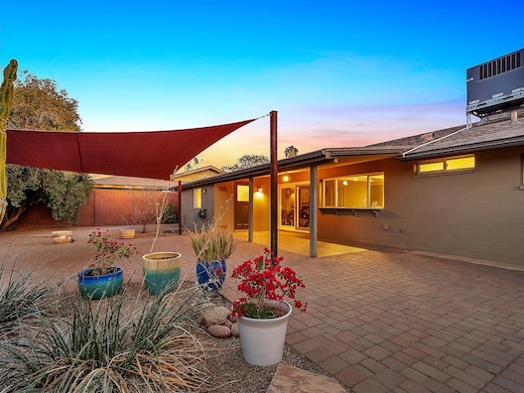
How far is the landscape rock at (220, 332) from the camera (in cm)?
263.7
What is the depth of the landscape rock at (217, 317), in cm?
286.7
